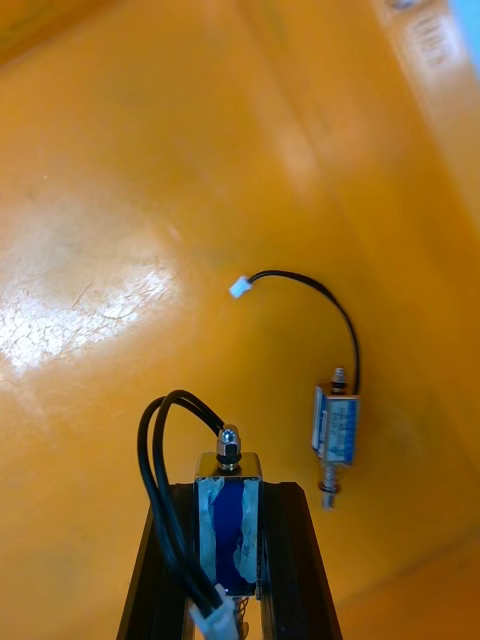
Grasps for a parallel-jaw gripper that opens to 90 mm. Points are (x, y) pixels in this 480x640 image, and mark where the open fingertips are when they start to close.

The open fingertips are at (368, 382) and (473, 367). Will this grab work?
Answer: No

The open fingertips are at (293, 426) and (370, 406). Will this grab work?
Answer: Yes

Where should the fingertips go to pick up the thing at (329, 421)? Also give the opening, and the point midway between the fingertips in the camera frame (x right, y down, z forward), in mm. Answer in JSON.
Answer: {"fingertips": [[288, 436], [371, 437]], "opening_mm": 36, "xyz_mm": [42, 54, 166]}

